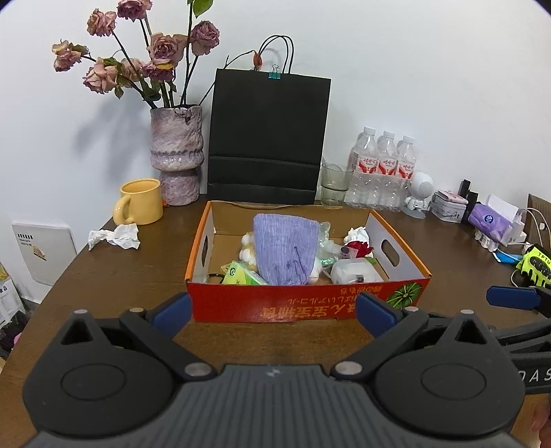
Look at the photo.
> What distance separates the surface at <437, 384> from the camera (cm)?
4.5cm
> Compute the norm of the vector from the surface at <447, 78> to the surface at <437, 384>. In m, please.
0.868m
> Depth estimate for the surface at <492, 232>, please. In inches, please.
21.1in
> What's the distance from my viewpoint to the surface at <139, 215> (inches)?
19.5in
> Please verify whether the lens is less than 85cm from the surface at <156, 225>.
yes
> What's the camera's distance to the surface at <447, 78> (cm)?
55.4cm
